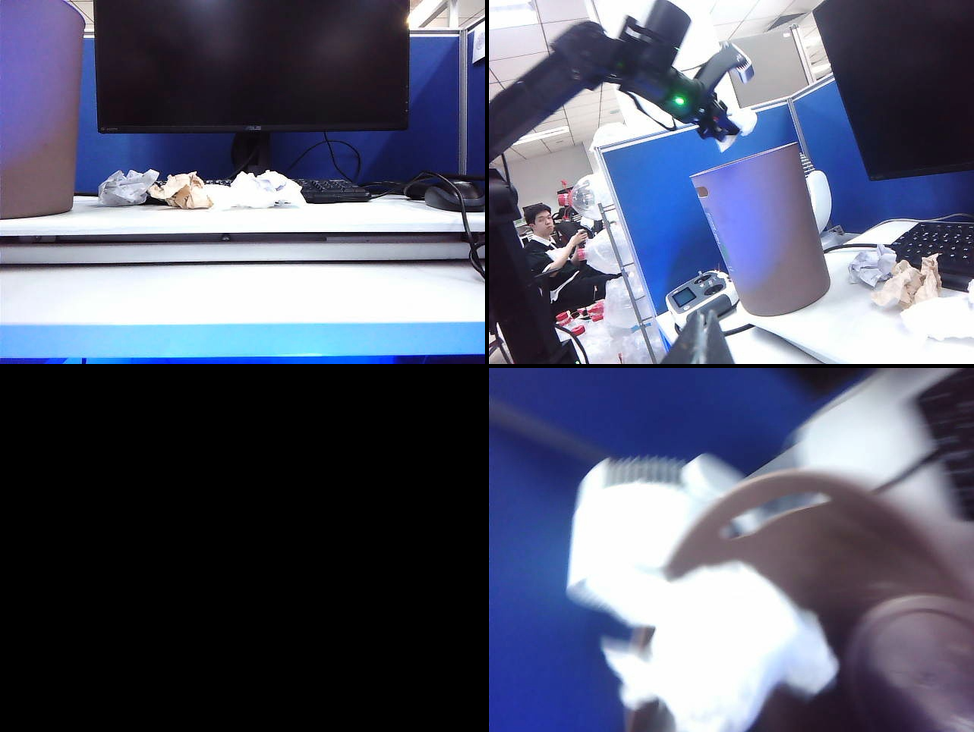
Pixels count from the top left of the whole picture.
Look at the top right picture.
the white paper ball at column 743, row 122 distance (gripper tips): 44.2 cm
